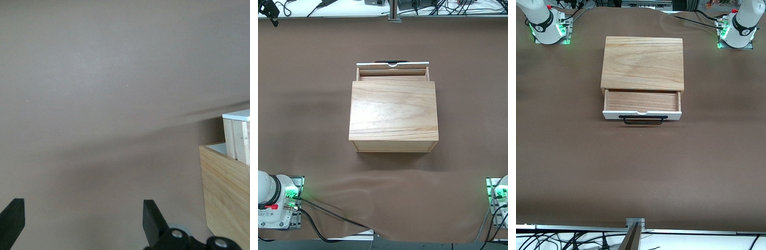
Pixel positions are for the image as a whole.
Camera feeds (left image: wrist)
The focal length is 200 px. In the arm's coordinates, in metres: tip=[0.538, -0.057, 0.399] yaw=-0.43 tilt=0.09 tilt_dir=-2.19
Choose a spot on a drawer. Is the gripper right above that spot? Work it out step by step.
Drawer: at (241, 138)
Where the gripper would land: (96, 123)
Error right in the image: about 0.319 m
Error up in the image: about -0.017 m
Image right, in the arm's axes = (cos(yaw), sin(yaw)) = (cos(-0.43), sin(-0.43)) = (0.909, -0.417)
Image up, in the arm's axes = (-sin(yaw), cos(yaw)) = (0.417, 0.909)
Move = error right * image right + error up * image up = 0.319 * (0.909, -0.417) + (-0.017) * (0.417, 0.909) = (0.283, -0.148) m
Goal = tip + move = (0.538, -0.057) + (0.283, -0.148) = (0.821, -0.205) m
Length of the move = sqrt(0.283^2 + (-0.148)^2) = 0.319 m
Lined up (within 0.02 m)? 0.319 >= 0.02, so no
